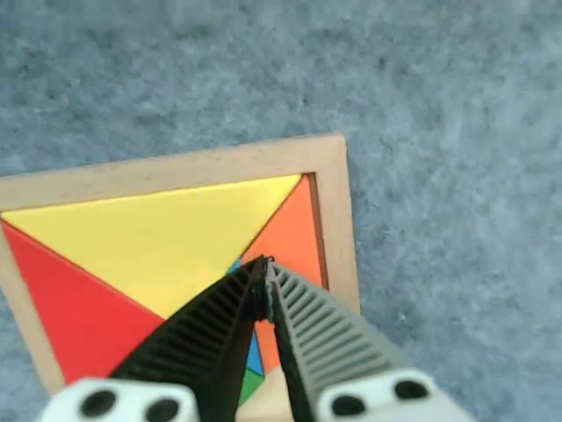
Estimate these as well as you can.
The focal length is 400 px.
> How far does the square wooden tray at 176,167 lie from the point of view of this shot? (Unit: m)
0.119 m.
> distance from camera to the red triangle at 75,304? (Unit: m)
Its depth is about 0.135 m.
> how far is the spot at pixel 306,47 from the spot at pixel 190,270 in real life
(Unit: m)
About 0.078 m, straight-line.
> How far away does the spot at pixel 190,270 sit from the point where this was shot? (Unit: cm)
It's roughly 13.0 cm from the lens.
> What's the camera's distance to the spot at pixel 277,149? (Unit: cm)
Its depth is about 11.7 cm.
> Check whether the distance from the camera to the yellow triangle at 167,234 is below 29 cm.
Yes.
